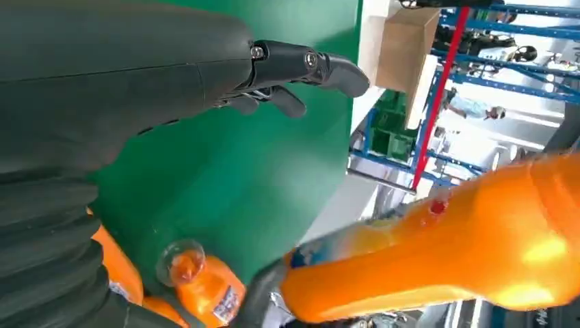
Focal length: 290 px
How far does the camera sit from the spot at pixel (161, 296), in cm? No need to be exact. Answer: 39 cm
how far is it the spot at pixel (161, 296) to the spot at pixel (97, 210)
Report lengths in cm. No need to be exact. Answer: 17 cm
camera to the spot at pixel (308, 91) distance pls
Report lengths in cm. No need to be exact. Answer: 59 cm
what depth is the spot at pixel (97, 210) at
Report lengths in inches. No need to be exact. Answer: 11 in
